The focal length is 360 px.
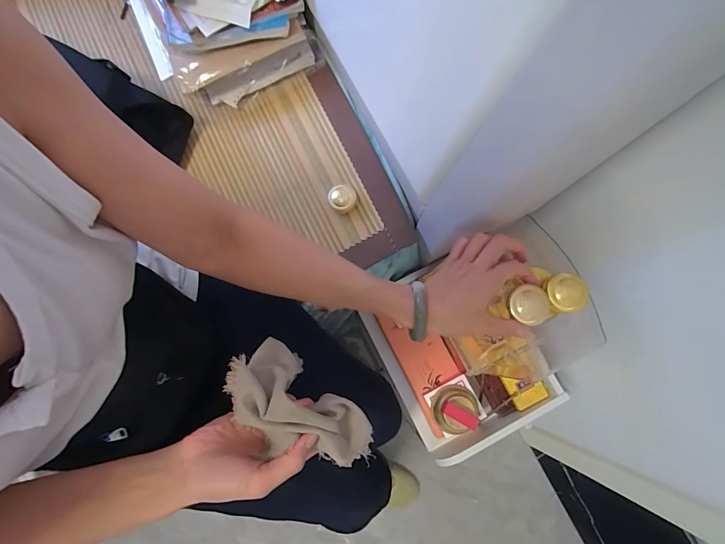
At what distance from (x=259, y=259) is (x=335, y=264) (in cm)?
7.7

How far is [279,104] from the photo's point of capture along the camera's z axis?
64.3 centimetres

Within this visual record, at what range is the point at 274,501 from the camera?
0.511m

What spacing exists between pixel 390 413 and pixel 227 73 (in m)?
0.616

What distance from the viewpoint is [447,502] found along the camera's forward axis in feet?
3.185

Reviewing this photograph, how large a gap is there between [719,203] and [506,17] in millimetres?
372

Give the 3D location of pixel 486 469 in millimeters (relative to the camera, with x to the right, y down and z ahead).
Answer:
(325, 517, 953)

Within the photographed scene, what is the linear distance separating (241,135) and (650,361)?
2.509 ft

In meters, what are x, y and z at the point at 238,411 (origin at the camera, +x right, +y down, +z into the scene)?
(-0.111, 0.124, 0.325)

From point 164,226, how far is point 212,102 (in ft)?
1.455

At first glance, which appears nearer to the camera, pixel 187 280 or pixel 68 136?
pixel 68 136

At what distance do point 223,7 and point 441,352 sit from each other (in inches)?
26.41

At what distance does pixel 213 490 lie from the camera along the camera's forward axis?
29.4 cm

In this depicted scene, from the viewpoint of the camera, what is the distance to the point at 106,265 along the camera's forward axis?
298mm

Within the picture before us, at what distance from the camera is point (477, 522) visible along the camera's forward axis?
960mm

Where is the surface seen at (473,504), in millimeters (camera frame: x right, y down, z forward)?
(295, 618, 968)

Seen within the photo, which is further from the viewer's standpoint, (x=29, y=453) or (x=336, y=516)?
(x=336, y=516)

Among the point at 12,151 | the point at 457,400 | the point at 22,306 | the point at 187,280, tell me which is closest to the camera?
the point at 12,151

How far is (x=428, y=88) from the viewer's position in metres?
0.723

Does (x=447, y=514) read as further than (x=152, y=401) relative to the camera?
Yes

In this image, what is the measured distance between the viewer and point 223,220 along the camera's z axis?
0.338 m

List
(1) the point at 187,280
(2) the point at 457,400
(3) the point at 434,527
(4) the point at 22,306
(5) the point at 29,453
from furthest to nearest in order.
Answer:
1. (3) the point at 434,527
2. (2) the point at 457,400
3. (1) the point at 187,280
4. (5) the point at 29,453
5. (4) the point at 22,306

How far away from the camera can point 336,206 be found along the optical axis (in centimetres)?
59.7
